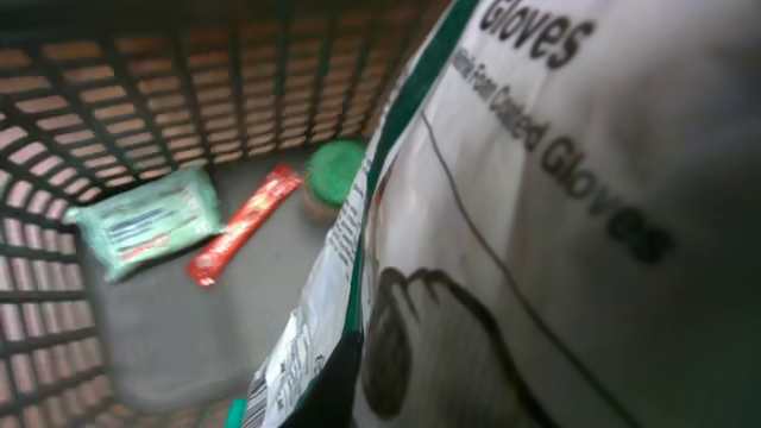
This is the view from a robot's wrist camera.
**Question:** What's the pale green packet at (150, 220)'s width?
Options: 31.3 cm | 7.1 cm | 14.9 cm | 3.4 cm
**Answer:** 7.1 cm

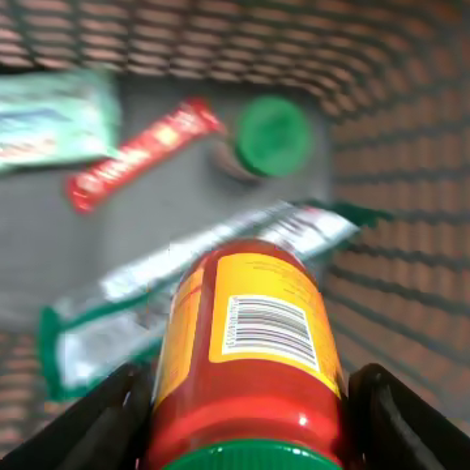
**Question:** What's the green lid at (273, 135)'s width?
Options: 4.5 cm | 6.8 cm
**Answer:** 6.8 cm

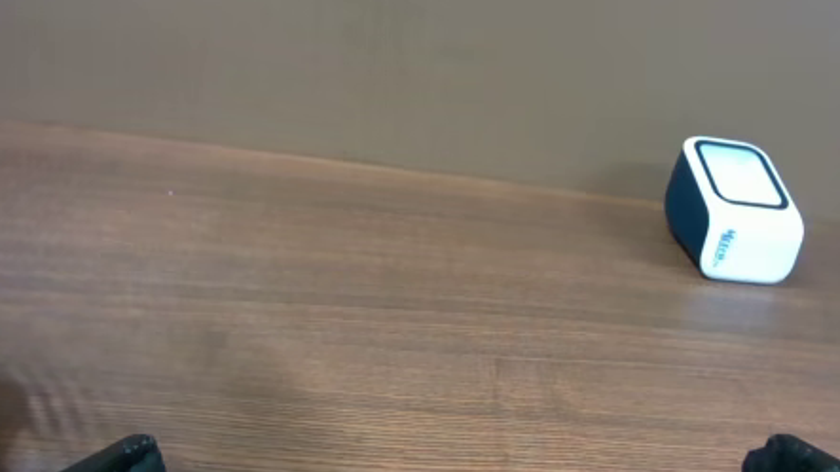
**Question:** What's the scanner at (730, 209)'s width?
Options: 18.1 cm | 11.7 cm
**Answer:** 11.7 cm

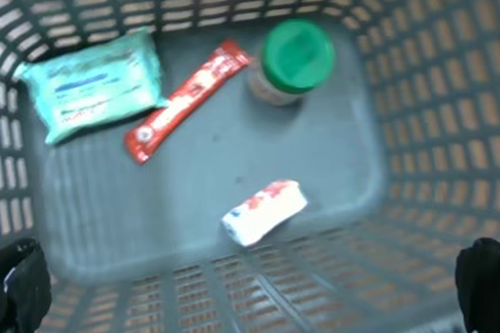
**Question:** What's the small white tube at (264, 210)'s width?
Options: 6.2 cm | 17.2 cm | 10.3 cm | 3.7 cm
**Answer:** 3.7 cm

